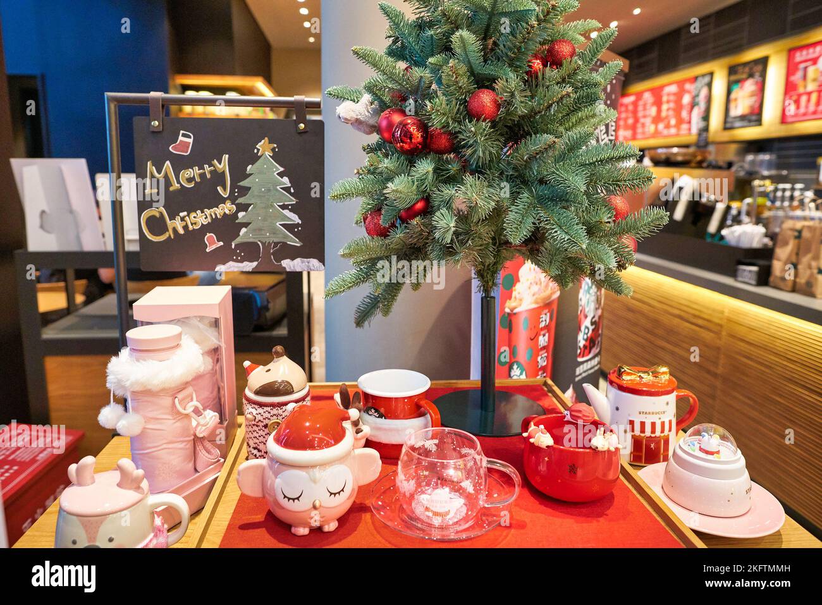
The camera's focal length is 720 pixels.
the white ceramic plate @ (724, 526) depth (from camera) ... 74 cm
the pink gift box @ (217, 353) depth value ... 82 cm
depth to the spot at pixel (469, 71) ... 74 cm
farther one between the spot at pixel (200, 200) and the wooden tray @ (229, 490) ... The spot at pixel (200, 200)
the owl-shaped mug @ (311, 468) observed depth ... 64 cm
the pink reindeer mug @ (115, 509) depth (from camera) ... 59 cm
